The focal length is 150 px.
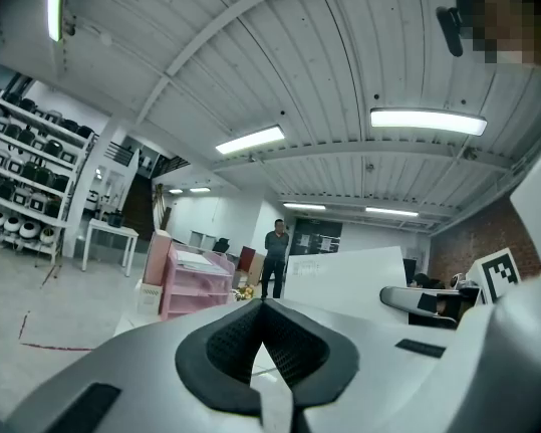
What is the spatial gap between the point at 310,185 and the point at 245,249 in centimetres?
235.6

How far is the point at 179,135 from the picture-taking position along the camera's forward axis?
2.69 metres

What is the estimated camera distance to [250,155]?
2560 millimetres

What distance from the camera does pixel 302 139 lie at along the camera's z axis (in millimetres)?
2278

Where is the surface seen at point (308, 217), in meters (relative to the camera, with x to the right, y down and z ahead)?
(1.309, 0.030, 5.136)

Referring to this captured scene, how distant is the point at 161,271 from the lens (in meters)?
0.48

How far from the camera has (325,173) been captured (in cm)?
305.7

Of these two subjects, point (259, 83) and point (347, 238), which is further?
point (347, 238)

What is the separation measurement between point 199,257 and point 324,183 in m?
3.39

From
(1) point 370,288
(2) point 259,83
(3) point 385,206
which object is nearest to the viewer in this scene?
(1) point 370,288

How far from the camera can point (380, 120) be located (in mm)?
1168

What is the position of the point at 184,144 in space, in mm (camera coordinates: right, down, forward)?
(-1940, -1680, 2988)

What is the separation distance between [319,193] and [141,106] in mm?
4473

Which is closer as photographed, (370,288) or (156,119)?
(370,288)

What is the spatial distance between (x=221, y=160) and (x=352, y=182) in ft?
10.14

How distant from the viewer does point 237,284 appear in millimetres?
3250

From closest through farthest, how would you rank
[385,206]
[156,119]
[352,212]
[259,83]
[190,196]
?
[259,83] < [156,119] < [385,206] < [352,212] < [190,196]

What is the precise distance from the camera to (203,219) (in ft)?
16.45

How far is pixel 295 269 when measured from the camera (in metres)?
0.27

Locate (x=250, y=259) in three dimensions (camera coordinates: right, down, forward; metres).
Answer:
(-0.504, 1.096, 3.711)

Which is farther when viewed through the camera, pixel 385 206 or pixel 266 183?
pixel 266 183

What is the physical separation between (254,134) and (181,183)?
462.7cm

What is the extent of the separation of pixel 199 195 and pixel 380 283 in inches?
241.18
